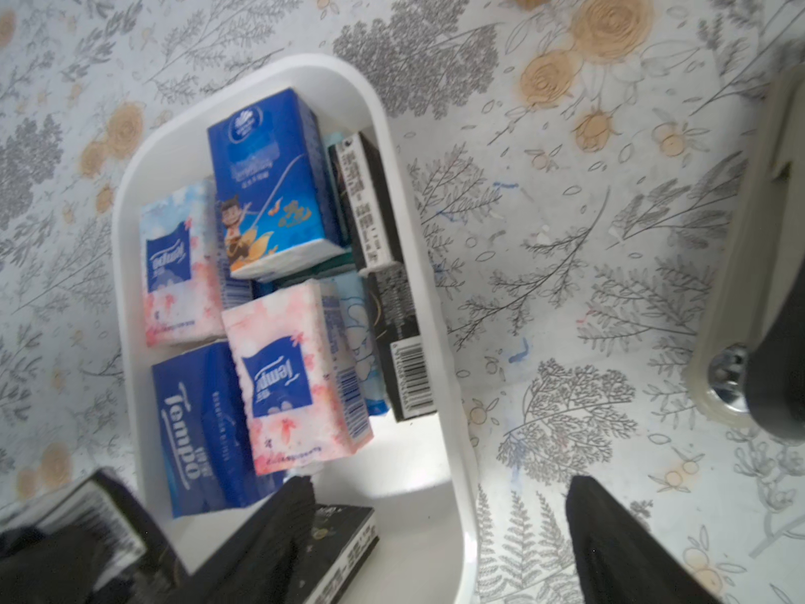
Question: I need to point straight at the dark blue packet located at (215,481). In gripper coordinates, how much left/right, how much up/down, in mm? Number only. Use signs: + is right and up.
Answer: [-104, -50]

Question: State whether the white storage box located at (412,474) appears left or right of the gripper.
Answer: left

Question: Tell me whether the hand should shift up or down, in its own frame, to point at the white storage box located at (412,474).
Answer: down

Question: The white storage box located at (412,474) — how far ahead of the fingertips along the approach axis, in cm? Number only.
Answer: 7.0

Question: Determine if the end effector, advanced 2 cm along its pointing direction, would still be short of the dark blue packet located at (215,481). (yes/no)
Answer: Yes.

